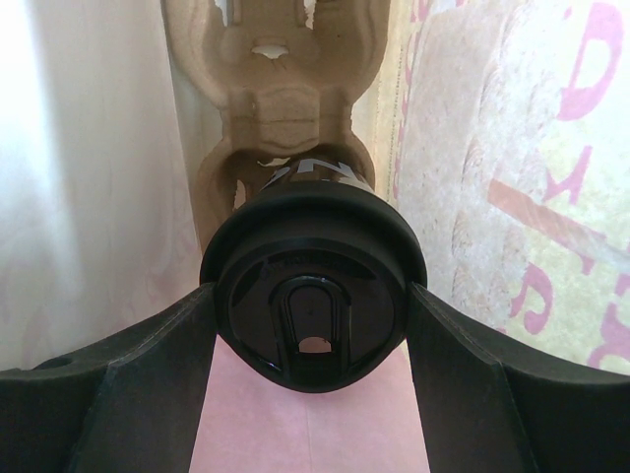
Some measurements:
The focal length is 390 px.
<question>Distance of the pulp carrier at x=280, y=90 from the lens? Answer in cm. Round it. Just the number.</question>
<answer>21</answer>
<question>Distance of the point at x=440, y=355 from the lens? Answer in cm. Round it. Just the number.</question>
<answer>10</answer>
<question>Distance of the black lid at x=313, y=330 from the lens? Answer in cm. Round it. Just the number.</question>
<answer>14</answer>
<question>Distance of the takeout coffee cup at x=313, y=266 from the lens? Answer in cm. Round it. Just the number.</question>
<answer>13</answer>
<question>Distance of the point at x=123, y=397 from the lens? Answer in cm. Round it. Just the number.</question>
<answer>7</answer>
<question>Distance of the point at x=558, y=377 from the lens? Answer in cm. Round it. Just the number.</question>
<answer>6</answer>
